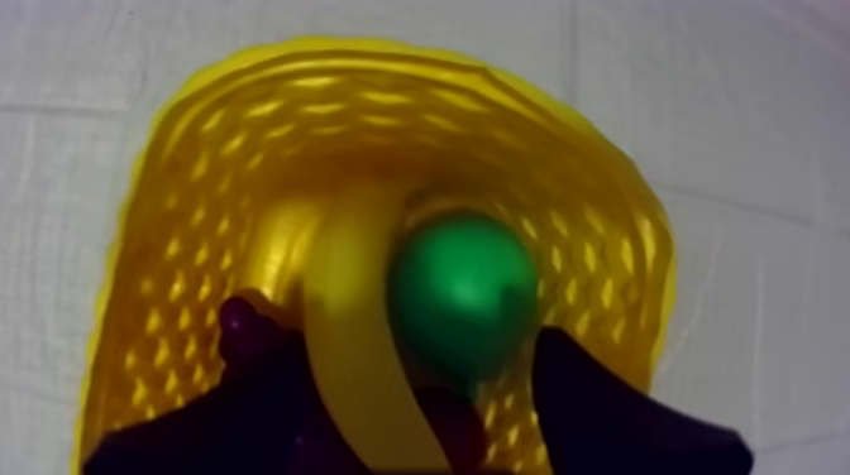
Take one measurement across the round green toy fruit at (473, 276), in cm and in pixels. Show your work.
True size ≈ 6.2 cm
Edges: (417, 357), (508, 227)
Size in pixels = √((508 - 417)² + (357 - 227)²) = 159 px
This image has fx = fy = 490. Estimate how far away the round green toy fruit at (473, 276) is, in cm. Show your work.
Distance = focal length × true size / size in pixels = 490 × 6.2 / 159 = 19.1 cm
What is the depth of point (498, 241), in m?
0.191
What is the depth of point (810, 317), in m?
0.288
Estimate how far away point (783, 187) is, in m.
0.289
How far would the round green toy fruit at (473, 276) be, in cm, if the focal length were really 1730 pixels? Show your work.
Distance = focal length × true size / size in pixels = 1730 × 6.2 / 159 = 67.5 cm
